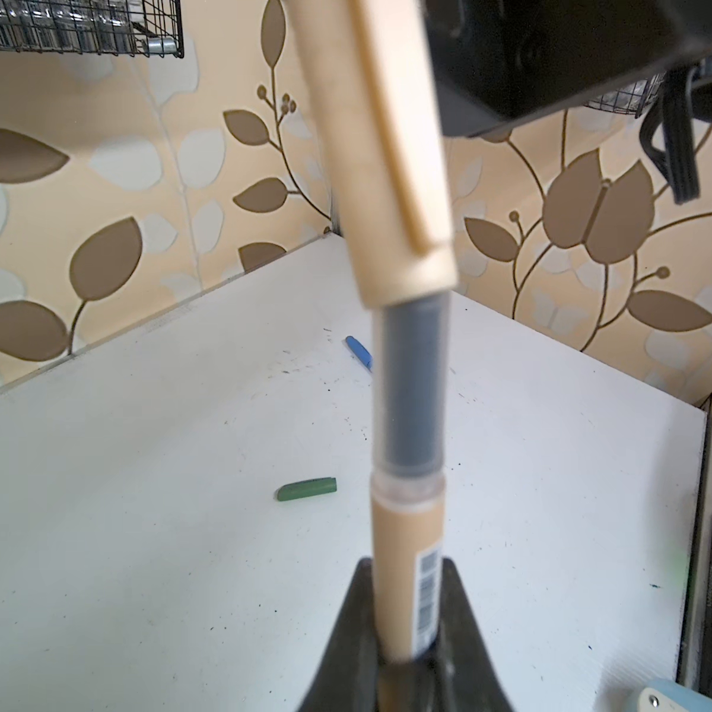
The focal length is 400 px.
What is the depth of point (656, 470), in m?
0.469
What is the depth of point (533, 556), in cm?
38.3
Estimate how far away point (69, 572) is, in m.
0.334
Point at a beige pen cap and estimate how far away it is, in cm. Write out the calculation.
Location: (362, 40)
Endpoints: (325, 156), (440, 129)
Span in the image = sqrt((440 - 325)**2 + (156 - 129)**2) = 118 px
Physical span ~ 1.2 cm
Distance = focal length * physical span / span in the image = 400 * 1.2 / 118 = 4.1 cm
